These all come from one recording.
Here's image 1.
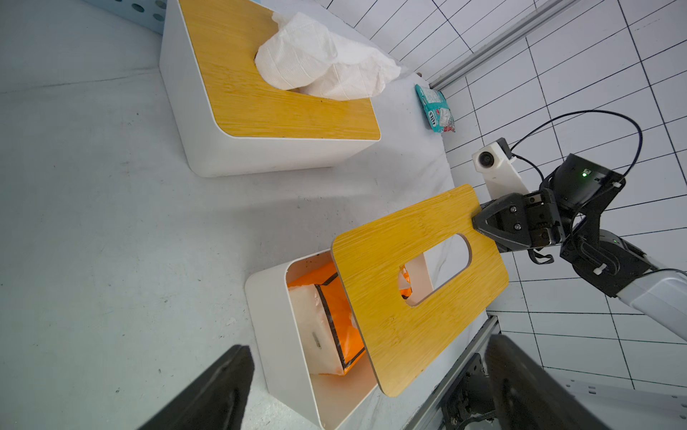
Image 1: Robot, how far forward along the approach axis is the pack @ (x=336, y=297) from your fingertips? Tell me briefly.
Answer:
0.112m along the approach axis.
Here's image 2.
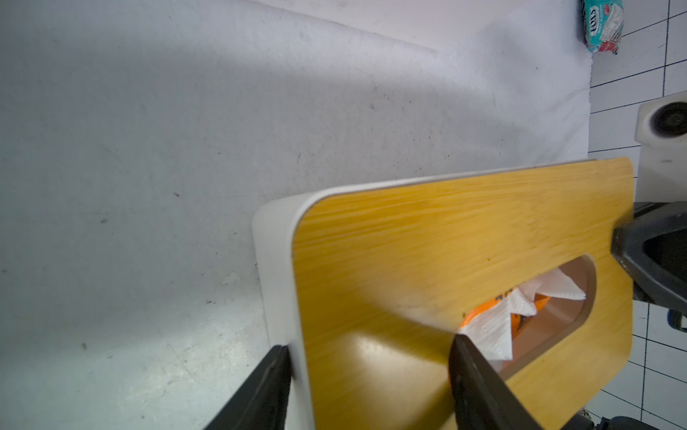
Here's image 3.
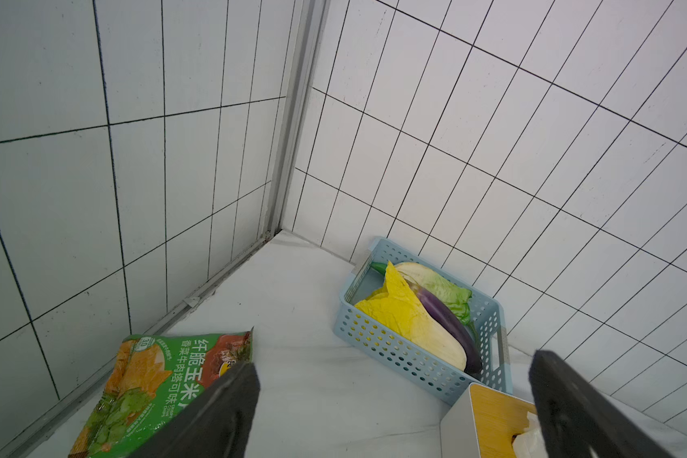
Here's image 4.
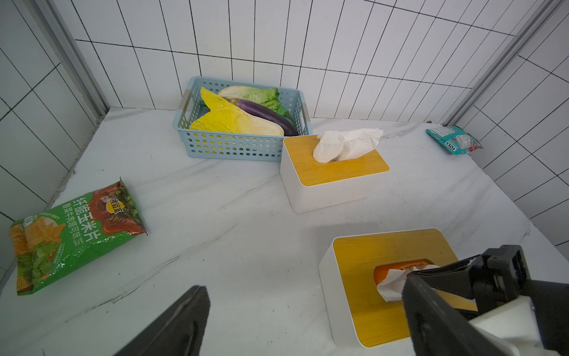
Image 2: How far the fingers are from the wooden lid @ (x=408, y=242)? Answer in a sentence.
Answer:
The fingertips are 0.050m from the wooden lid @ (x=408, y=242).
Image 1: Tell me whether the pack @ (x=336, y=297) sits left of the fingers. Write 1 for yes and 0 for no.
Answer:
1
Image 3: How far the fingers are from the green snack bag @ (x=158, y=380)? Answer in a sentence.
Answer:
That's about 0.337m.
